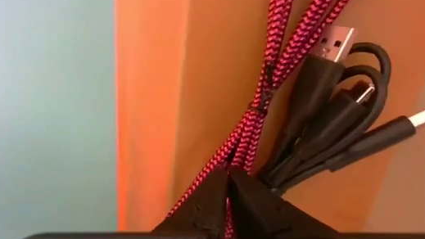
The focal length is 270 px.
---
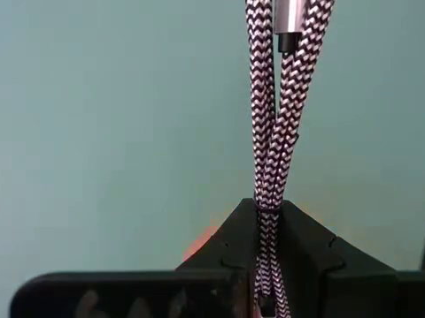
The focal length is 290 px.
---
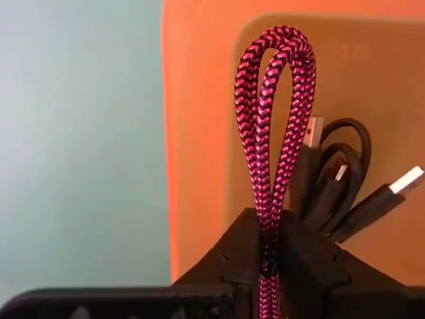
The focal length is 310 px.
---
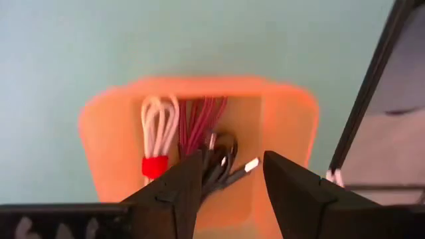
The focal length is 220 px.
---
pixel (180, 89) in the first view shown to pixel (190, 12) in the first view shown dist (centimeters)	3.2
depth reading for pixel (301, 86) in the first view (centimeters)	11.4
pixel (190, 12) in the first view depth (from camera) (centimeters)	10.8
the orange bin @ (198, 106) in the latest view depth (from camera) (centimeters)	18.6
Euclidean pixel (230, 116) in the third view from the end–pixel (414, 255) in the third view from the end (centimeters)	23.8
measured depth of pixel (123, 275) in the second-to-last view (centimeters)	18.7
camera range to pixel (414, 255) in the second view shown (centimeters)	27.6
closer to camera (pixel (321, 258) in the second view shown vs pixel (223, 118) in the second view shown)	pixel (321, 258) in the second view shown
